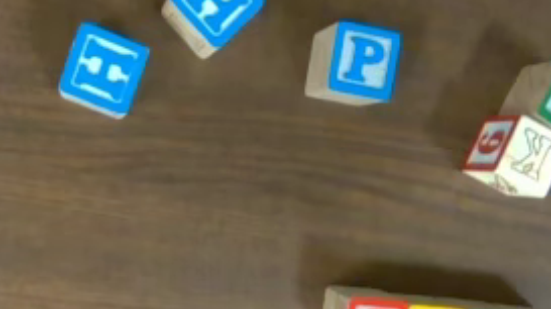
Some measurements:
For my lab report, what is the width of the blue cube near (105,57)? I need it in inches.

I'd say 1.2 in.

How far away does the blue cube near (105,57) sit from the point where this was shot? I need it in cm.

Maybe 27.0 cm.

